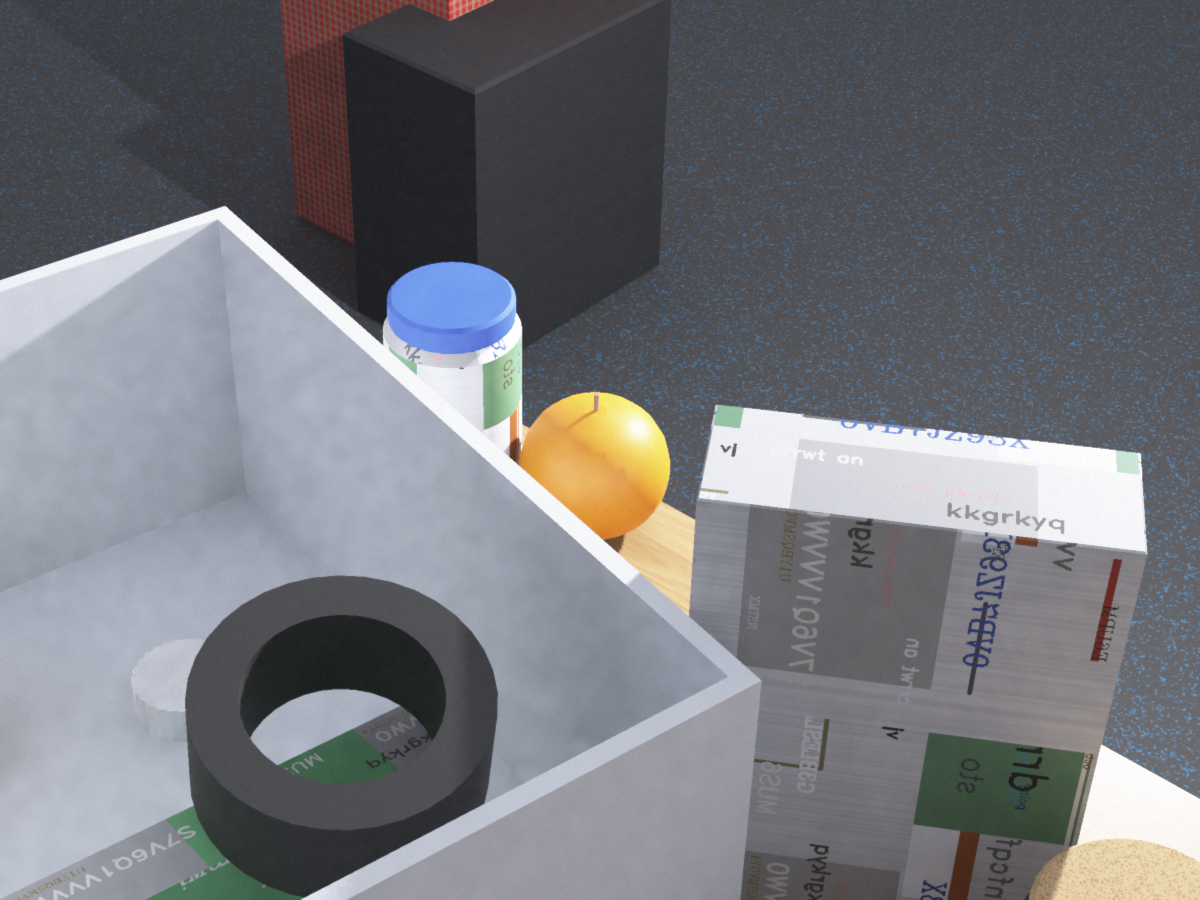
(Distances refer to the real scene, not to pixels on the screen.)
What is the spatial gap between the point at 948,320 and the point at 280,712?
5.410 feet

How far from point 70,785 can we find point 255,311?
0.778 feet

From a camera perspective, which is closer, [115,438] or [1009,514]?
[1009,514]

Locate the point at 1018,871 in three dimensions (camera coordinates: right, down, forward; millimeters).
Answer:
(168, 169, 837)

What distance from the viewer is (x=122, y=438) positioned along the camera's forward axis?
3.363 feet

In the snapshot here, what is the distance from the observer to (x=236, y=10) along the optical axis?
122.12 inches

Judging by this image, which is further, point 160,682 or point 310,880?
point 160,682

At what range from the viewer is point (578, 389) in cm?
236.2

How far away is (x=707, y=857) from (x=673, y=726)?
8.5 centimetres

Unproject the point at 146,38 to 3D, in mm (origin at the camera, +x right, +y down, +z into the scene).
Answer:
(-659, -598, 3023)

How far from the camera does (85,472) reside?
102.2cm

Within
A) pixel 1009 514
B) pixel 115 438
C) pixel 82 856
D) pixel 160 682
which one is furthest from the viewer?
pixel 115 438

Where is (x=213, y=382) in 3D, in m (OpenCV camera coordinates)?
(-0.194, -0.034, 1.042)

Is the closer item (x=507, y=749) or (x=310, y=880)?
(x=310, y=880)

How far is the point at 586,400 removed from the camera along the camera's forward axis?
3.458 feet

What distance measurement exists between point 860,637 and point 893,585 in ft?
0.095

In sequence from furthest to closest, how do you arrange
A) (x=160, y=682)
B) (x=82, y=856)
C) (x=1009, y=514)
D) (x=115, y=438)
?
(x=115, y=438) > (x=160, y=682) > (x=82, y=856) > (x=1009, y=514)

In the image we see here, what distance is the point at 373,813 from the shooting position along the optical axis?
0.734 metres

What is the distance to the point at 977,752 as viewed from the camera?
2.628 feet

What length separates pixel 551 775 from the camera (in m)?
0.712

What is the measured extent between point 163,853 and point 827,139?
7.176ft

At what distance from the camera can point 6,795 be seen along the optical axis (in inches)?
36.29

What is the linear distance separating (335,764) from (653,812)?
0.138 m
